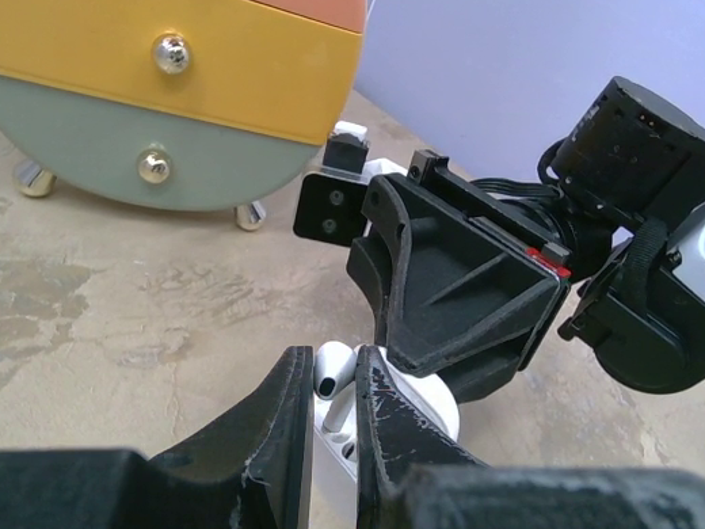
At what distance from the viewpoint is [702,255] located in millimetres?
243

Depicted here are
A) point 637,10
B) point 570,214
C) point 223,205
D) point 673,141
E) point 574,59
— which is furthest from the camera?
point 574,59

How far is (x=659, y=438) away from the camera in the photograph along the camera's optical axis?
0.41m

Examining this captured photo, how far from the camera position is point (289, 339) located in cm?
35.6

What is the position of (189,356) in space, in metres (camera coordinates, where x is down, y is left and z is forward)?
(0.055, 0.098, 0.318)

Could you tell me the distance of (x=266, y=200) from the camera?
47.4 centimetres

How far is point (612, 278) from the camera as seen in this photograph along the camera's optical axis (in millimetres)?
265

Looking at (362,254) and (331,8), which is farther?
(331,8)

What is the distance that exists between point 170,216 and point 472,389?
0.29 m

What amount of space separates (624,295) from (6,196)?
395mm

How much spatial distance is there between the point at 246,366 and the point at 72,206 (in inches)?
7.07

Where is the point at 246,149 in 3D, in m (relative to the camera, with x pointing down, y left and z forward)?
(-0.078, 0.073, 0.363)

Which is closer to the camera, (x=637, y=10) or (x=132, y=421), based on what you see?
(x=132, y=421)

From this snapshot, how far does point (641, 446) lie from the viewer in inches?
15.62

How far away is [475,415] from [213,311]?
0.19 metres

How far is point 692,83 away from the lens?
0.52 meters

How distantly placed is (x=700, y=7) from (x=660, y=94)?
0.08m

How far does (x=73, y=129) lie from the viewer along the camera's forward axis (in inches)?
13.02

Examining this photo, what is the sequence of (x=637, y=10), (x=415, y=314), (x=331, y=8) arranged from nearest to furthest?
1. (x=415, y=314)
2. (x=331, y=8)
3. (x=637, y=10)

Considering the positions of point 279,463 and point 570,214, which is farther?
point 570,214

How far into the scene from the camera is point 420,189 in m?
0.24

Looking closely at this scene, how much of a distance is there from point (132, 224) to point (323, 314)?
155 mm

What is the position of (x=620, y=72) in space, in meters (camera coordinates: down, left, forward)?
(-0.208, -0.290, 0.563)
